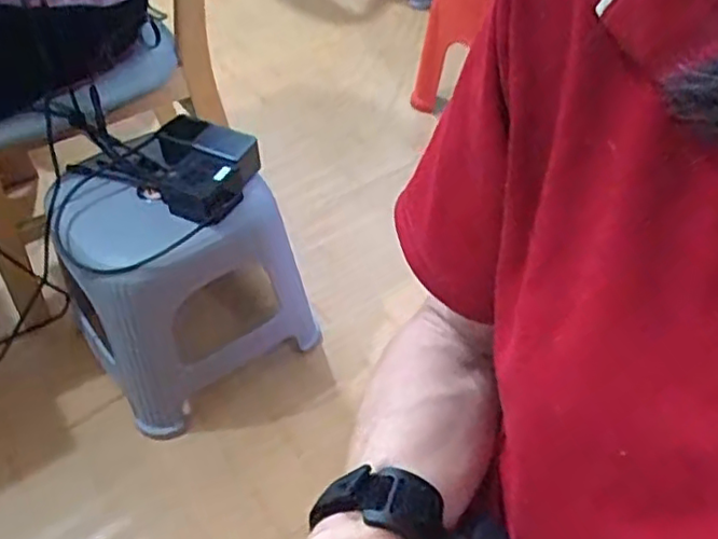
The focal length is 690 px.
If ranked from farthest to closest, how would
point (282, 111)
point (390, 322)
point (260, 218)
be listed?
point (282, 111) > point (390, 322) > point (260, 218)

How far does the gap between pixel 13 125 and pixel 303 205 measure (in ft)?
1.752

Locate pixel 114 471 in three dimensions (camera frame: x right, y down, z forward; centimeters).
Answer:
(-33.7, 27.9, 94.7)

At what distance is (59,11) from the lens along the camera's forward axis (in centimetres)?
85.0

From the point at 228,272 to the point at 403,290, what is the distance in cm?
40.3

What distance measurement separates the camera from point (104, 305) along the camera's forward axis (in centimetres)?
81.3

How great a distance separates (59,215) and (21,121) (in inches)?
4.94

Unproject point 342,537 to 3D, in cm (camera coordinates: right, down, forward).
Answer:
(-0.7, 11.1, 28.5)

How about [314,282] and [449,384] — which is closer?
[449,384]

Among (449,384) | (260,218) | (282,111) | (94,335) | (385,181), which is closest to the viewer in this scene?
(449,384)

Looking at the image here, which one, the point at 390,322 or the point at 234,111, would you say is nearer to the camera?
the point at 390,322

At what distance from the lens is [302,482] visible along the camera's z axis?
97.3 cm

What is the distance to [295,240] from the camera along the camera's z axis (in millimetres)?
1221

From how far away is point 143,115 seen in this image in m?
1.036

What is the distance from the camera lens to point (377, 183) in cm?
132.2

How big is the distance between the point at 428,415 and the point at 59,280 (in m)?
0.954

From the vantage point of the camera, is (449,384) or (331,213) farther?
(331,213)

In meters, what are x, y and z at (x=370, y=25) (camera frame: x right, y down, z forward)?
(0.029, -0.630, 1.770)

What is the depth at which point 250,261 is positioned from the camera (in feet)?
3.003

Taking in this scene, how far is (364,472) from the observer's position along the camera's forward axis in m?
0.308

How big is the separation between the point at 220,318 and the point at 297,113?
2.434 feet

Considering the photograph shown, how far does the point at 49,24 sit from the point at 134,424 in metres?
0.557

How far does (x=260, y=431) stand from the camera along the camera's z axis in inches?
39.52
